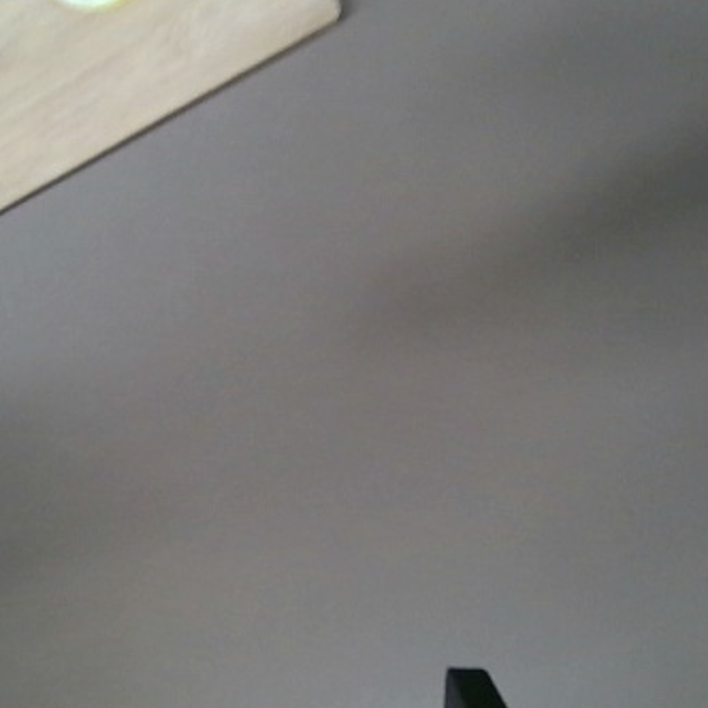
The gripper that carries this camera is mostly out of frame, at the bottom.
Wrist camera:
To center on the wooden cutting board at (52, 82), the arm must translate left.
In camera coordinates, the wooden cutting board has a depth of 39.8 cm.
As shown by the wrist cam, the gripper reaches the wooden cutting board in aim by moving up.
